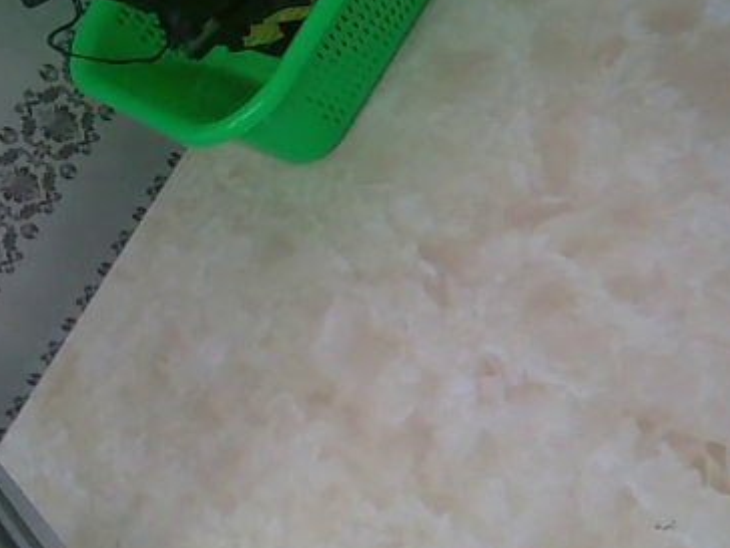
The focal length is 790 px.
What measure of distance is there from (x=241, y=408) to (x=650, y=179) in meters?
0.30

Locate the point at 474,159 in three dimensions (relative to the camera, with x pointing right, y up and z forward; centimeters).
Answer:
(7.1, 7.3, 50.7)

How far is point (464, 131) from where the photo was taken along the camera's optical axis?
1.710ft

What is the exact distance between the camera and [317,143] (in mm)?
564

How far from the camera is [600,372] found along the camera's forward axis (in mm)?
399

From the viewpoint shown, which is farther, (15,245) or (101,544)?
(15,245)

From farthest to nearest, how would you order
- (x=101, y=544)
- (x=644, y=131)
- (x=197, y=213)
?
(x=197, y=213) → (x=101, y=544) → (x=644, y=131)

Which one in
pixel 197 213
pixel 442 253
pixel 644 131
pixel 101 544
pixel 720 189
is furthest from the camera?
pixel 197 213

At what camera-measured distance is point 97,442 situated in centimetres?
59.9

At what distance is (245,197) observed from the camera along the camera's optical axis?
24.33 inches

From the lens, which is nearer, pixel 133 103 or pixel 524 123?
pixel 524 123

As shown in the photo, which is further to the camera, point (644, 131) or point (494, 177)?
point (494, 177)

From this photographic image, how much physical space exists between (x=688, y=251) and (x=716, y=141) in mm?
66

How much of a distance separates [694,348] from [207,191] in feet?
1.34

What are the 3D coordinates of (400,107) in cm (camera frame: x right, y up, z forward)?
(2.6, 11.6, 56.4)

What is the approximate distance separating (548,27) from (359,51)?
0.13 metres

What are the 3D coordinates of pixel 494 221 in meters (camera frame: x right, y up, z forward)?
(0.079, 0.031, 0.478)

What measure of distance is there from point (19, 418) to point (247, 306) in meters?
0.24

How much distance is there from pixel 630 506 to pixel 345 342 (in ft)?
0.69

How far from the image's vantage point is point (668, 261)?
0.40 m

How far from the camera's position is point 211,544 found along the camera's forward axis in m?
0.50

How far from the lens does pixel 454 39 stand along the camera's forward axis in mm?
561

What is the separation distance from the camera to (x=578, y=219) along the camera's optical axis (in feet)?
1.46
